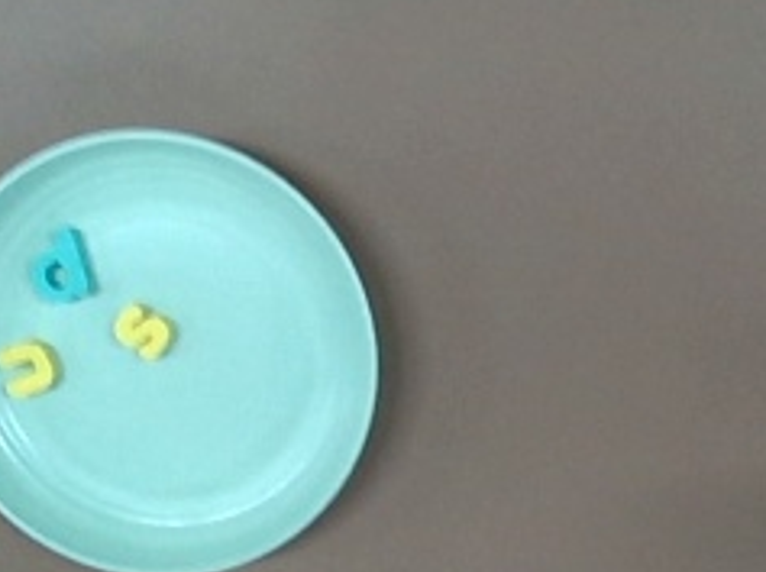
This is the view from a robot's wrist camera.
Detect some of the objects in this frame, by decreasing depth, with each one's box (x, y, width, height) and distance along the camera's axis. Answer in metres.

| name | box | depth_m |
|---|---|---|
| blue letter | [29, 229, 68, 75] | 0.556 |
| yellow letter | [113, 304, 62, 58] | 0.556 |

